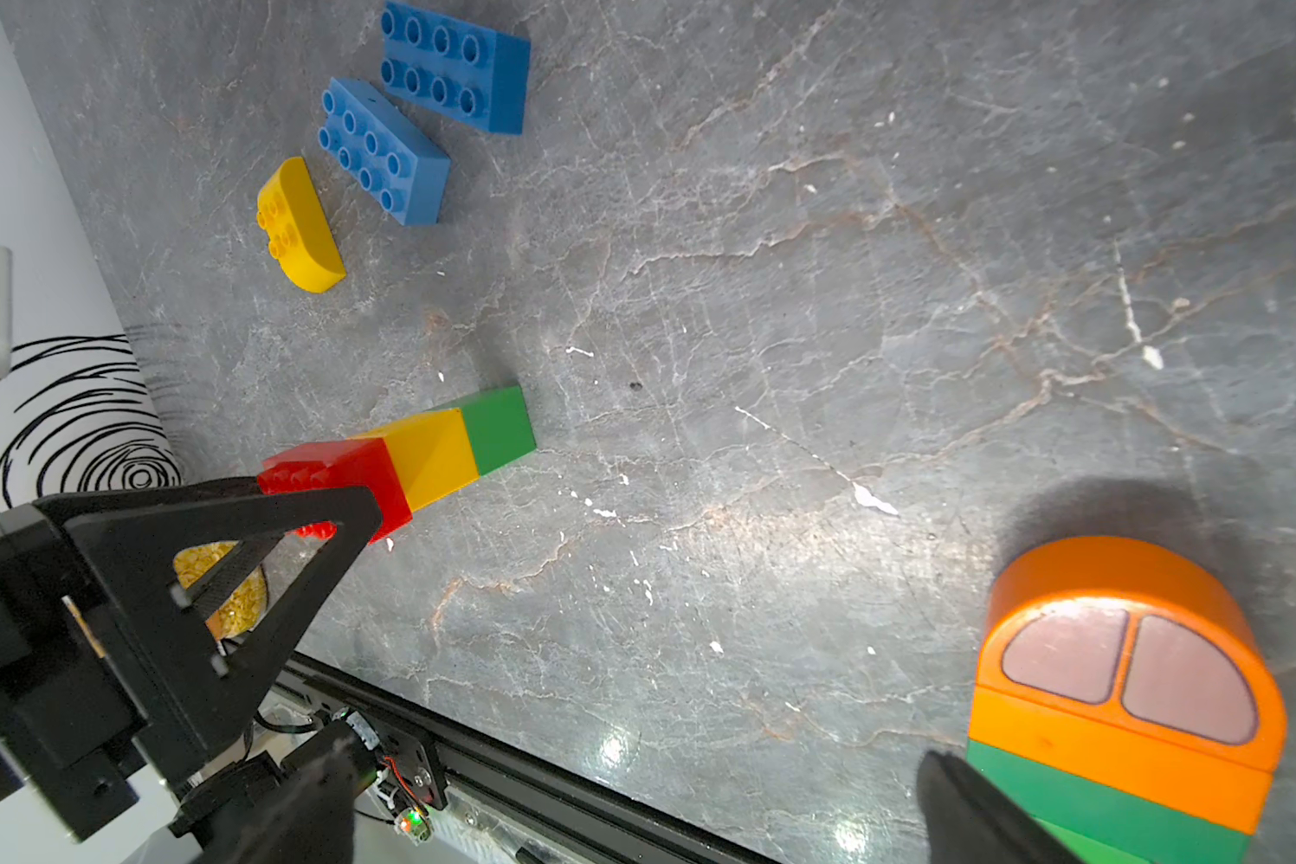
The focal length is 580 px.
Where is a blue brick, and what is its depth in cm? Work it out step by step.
Pixel: (381, 148)
Edges: (357, 180), (411, 122)
Size in the image = √((411 − 357)² + (180 − 122)²) = 79 px
True size ≈ 3.5 cm
Distance from the camera = focal length × true size / size in the image = 580 × 3.5 / 79 = 25.7 cm
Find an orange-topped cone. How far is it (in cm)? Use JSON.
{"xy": [1119, 702], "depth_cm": 15.5}
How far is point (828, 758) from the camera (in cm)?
25.5
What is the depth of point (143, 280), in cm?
50.6
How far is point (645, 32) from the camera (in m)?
0.20
